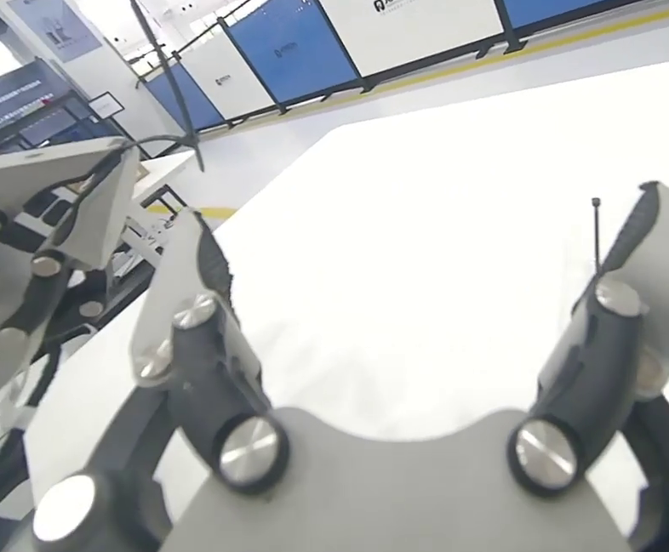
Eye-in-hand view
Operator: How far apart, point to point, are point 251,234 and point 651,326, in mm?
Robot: 530 millimetres
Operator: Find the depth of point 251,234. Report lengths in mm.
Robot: 563 millimetres
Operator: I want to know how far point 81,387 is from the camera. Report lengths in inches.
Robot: 21 inches
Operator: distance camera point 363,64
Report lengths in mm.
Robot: 2568 millimetres
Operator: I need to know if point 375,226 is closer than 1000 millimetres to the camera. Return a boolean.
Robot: True
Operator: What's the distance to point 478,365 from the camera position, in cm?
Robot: 24 centimetres
